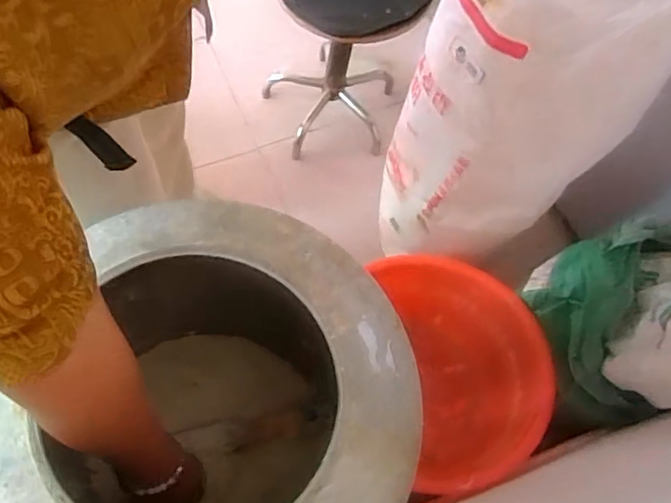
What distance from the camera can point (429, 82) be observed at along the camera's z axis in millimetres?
937

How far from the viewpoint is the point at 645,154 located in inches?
48.92

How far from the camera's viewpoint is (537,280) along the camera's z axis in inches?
42.27

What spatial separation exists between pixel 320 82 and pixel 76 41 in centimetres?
126.9

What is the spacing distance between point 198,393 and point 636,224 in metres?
0.77

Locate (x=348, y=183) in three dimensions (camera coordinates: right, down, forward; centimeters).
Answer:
(2.3, -16.5, 143.3)

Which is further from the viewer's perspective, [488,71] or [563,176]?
[563,176]

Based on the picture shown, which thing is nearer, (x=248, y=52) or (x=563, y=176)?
(x=563, y=176)

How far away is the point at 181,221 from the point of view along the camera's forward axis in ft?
1.53

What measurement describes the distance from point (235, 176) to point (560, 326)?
0.84 meters

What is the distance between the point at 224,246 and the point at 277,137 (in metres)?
1.06

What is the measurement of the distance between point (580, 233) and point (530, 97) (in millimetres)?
634

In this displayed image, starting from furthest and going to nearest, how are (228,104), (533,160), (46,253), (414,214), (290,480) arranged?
(228,104) → (414,214) → (533,160) → (290,480) → (46,253)

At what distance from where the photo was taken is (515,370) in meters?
1.04

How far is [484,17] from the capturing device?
30.77 inches

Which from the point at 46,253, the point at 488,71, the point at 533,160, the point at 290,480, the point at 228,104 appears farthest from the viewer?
the point at 228,104

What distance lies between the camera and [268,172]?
1448mm

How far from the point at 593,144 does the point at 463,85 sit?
20.5 centimetres

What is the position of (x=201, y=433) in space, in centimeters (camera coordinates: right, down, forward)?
(-17.2, 23.3, 66.0)

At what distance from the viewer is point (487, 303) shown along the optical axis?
107.5cm

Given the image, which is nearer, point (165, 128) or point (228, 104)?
point (165, 128)

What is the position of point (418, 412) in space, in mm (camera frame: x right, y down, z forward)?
(64, 128, 431)

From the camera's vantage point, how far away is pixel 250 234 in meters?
0.47
